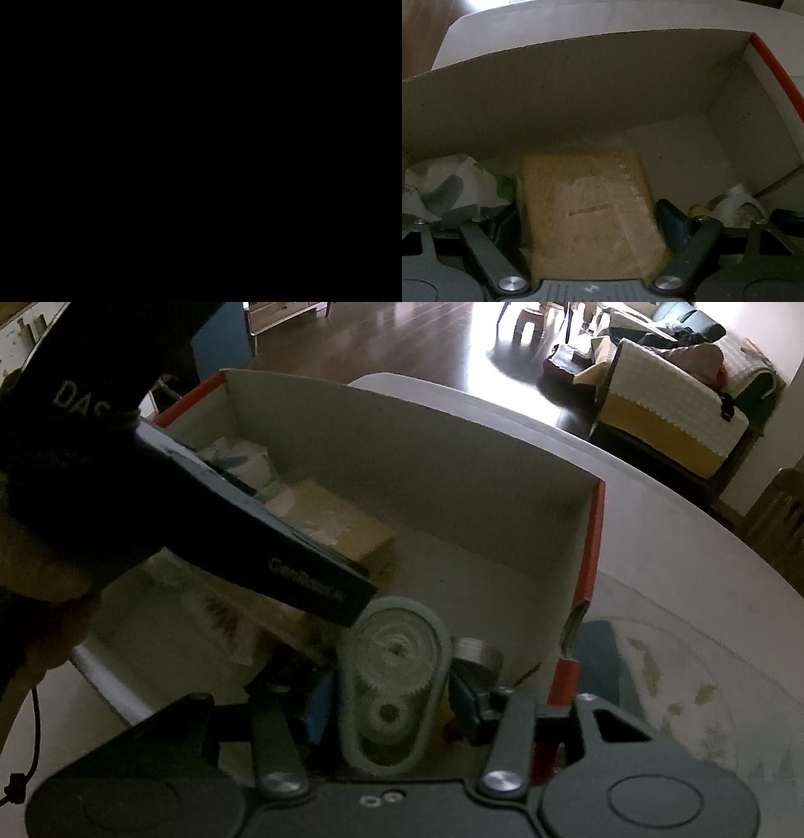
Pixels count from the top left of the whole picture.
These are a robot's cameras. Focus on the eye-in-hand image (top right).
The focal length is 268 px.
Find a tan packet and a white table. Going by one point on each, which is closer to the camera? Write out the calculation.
Tan packet: pixel (590, 214), depth ≈ 13.9 cm
White table: pixel (629, 11), depth ≈ 33.4 cm
Depths: 13.9 < 33.4
Answer: tan packet
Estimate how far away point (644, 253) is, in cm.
12.5
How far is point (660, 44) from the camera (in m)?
0.157
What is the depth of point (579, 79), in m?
0.167
